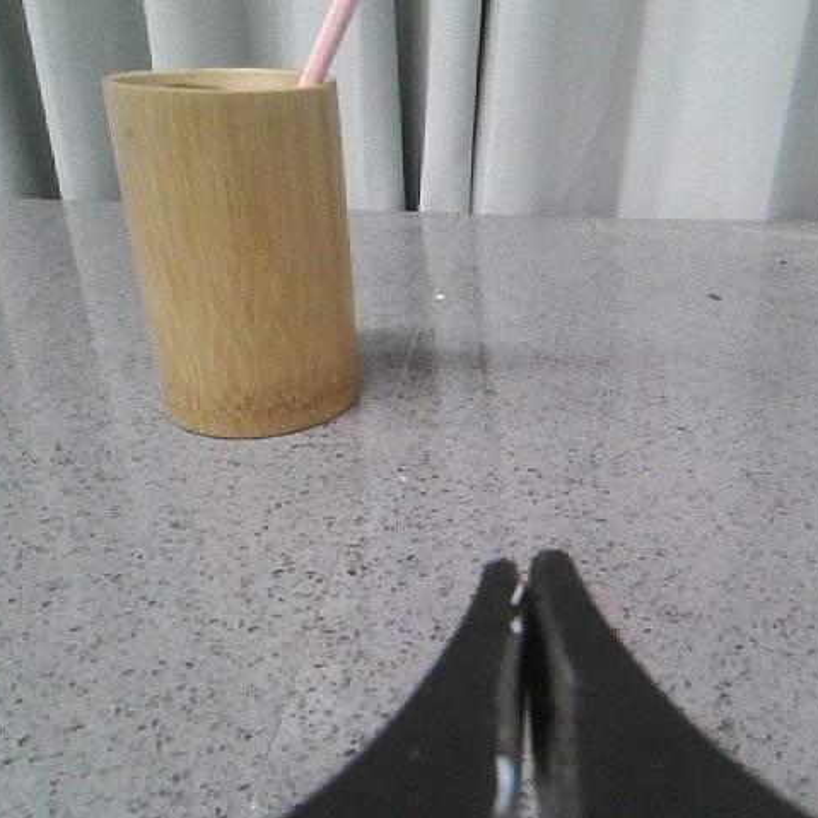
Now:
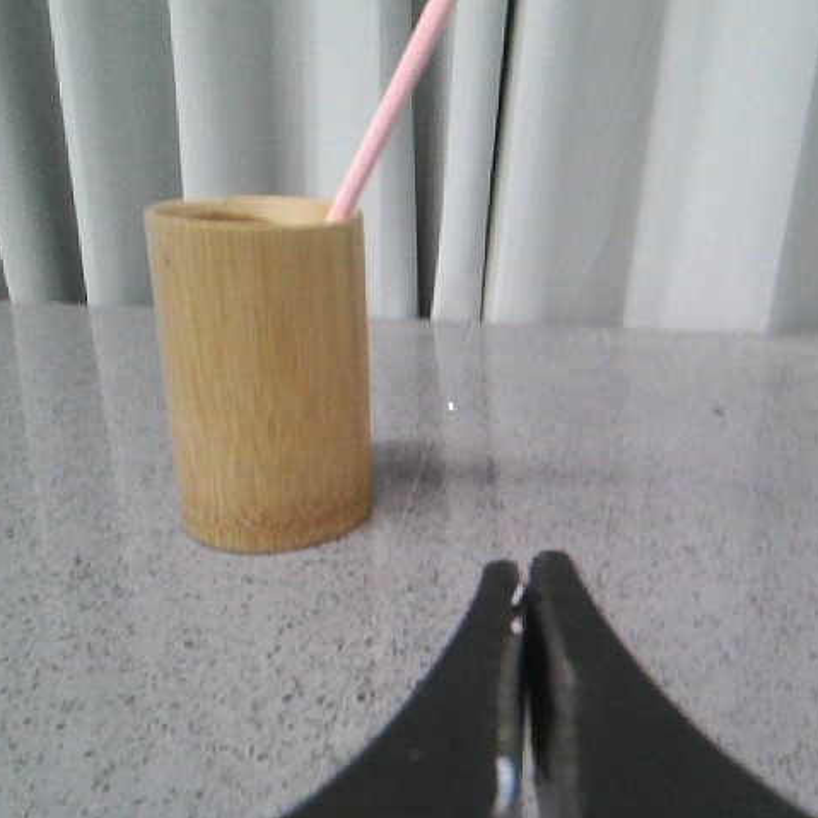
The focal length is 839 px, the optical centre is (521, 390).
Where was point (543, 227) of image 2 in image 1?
[534, 112]
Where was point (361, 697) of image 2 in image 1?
[352, 571]
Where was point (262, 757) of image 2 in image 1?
[252, 628]
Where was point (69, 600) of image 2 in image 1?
[50, 484]
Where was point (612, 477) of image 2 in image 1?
[605, 362]
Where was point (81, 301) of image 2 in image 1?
[54, 197]
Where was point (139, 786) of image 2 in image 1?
[127, 658]
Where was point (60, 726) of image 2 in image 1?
[46, 604]
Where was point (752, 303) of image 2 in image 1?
[751, 189]
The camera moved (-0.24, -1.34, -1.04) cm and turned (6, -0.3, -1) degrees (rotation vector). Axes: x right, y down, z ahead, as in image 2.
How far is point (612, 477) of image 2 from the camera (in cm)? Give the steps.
Match in image 1: (605, 362)
Lens distortion: small
Corrected for the turn = (605, 362) rotated by (-6, 0.3, 1) degrees = (609, 451)
Parallax in y = 451 − 477 = -26 px
Pixels from centre = 451 − 390 = 61 px
Depth = (focal length × move down − pixels from centre × move ahead) / parallax = (839 × (-1.34) − 61 × (-1.04)) / (-26) = (-1124.26 − (-63.44)) / (-26) = -1060.82 / (-26) = 40.8 cm
